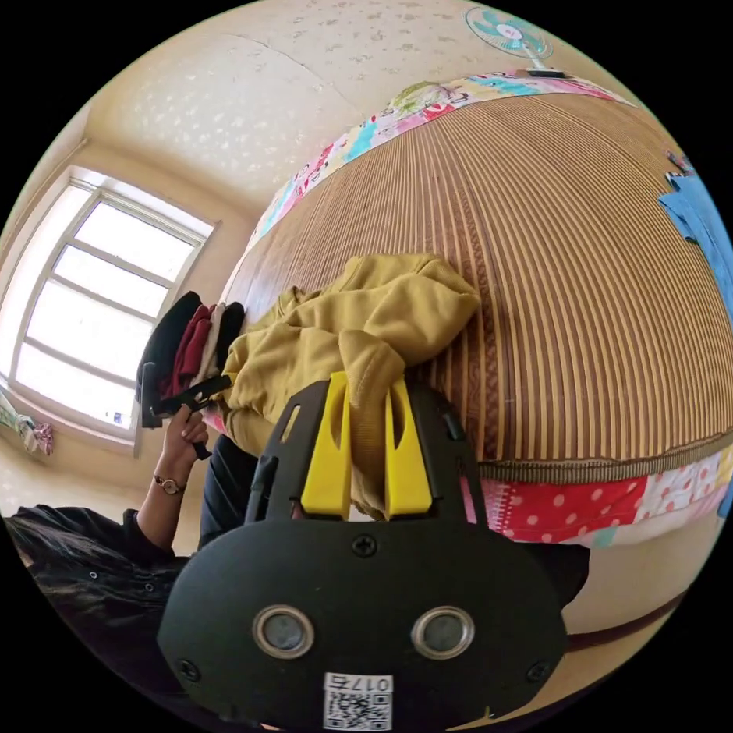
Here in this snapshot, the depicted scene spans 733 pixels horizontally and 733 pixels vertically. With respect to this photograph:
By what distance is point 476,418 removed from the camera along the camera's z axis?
124mm

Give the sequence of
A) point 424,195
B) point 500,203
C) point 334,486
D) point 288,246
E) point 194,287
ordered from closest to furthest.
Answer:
point 334,486 < point 500,203 < point 424,195 < point 288,246 < point 194,287

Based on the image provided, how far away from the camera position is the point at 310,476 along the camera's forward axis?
0.213 ft

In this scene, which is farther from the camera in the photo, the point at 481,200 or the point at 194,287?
the point at 194,287

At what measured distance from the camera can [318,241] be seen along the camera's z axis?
15.05 inches

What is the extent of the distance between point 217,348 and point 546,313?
626 mm

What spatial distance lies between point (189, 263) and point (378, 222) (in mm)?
1640

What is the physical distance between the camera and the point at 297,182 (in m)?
0.87

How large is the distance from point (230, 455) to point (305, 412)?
484 mm

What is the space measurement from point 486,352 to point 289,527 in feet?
0.47

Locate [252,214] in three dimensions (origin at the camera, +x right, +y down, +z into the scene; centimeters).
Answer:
(-89.3, -121.5, 137.3)

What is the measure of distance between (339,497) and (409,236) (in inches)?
10.04

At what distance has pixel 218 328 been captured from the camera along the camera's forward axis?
1.580 ft

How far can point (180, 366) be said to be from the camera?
426mm

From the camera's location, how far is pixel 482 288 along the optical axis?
0.15 meters

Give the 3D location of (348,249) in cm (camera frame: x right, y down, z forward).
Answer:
(-2.5, -17.0, 29.7)

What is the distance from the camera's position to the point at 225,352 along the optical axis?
49.6 cm

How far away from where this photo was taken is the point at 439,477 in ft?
0.21

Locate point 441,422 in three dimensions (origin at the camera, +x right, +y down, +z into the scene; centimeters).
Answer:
(3.1, 2.2, 8.5)

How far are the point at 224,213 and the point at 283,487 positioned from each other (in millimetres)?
1986

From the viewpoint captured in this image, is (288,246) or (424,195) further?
(288,246)

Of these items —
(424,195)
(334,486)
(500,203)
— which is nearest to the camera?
(334,486)

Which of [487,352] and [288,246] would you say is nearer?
[487,352]
